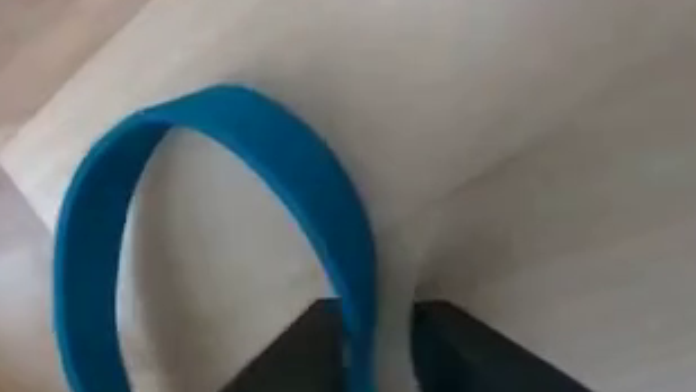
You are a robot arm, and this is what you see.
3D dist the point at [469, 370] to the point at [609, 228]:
2.7 cm
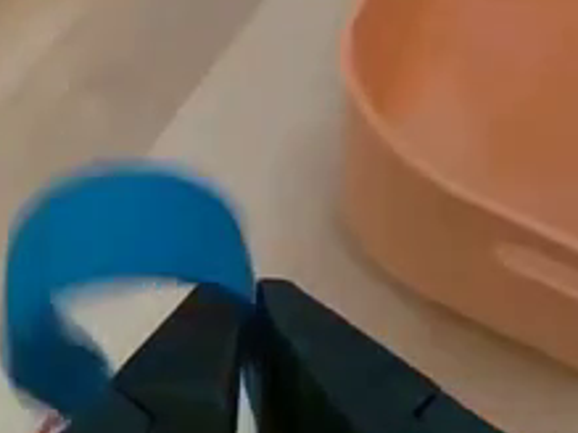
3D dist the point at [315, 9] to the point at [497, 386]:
13.1 cm
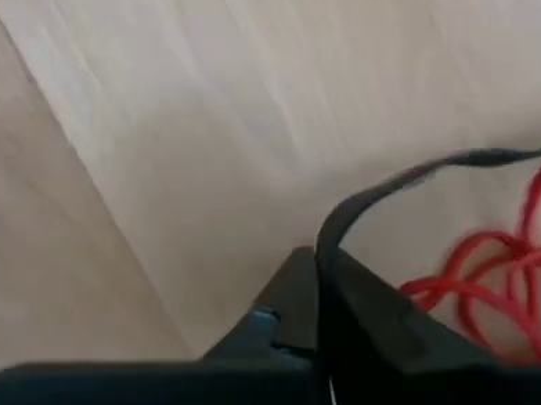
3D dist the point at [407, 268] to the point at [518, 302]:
3.4 cm
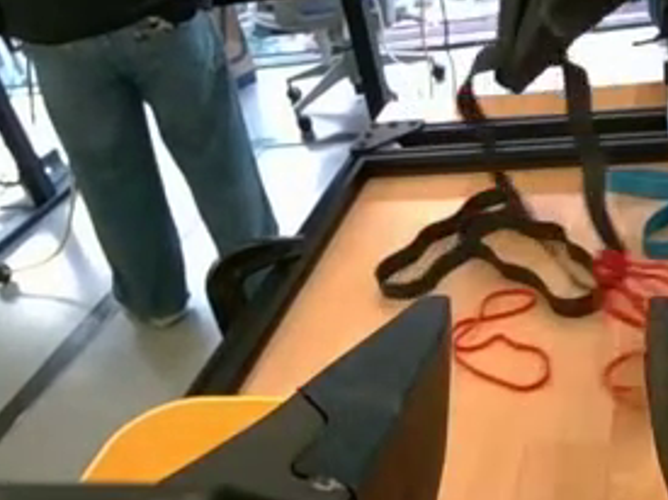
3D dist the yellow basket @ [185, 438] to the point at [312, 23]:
282.1 cm
